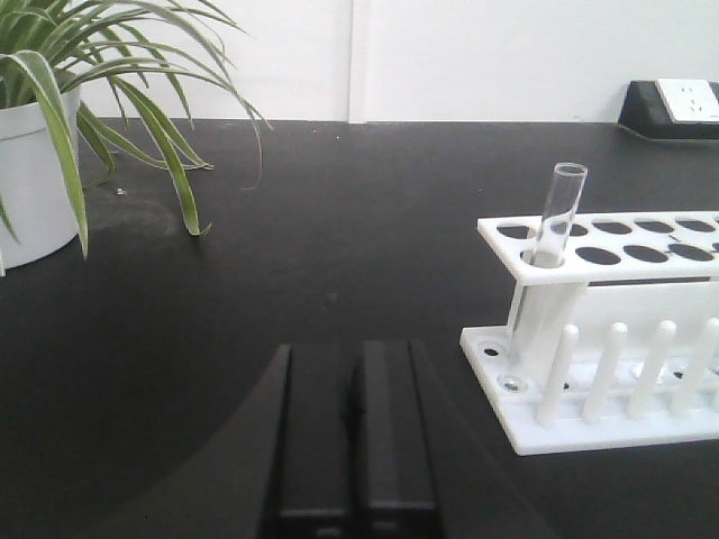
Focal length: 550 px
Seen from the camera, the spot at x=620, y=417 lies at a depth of 32.5 cm.
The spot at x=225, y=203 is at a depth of 56.8 cm.
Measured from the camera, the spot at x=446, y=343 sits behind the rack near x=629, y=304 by 5.8 cm.
